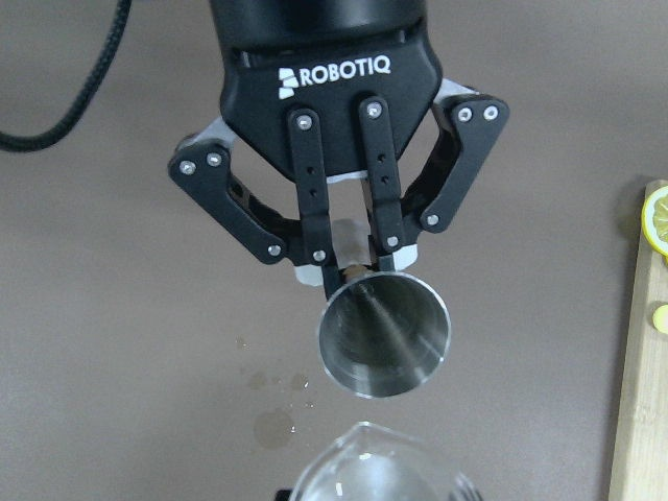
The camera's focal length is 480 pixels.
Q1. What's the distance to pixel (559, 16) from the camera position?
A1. 40.8 cm

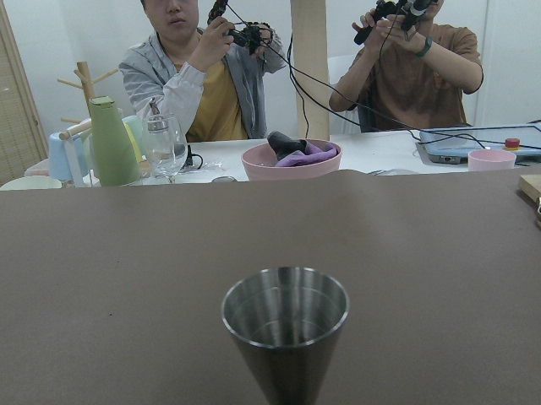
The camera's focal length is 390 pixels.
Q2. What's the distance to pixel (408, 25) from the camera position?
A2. 103.5 cm

